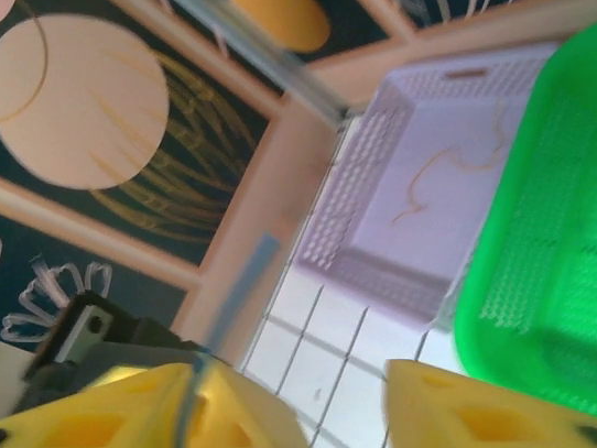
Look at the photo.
[request] Depth reading at the spot at pixel (25, 97)? In millimeters, please.
[reply] 581 mm
[request] Work out whether the spot at pixel (88, 374) or the spot at pixel (77, 306) is the more distant one.
[reply] the spot at pixel (77, 306)
[request] Is it the spot at pixel (378, 51) or the spot at pixel (236, 342) that's farther from the camera?
[reply] the spot at pixel (236, 342)
[request] Quick one: depth of the spot at pixel (45, 294)? In millimeters, please.
[reply] 622 mm
[request] Need depth of the spot at pixel (76, 396) from the camera. In millimeters, please.
[reply] 72 mm
